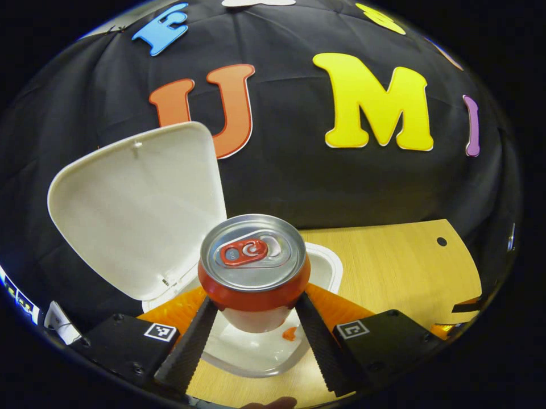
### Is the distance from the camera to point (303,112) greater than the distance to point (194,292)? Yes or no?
yes

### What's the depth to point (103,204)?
0.100 m

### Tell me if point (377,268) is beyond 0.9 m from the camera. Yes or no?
no

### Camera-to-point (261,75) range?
0.319 m

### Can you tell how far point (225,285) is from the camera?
0.080 m

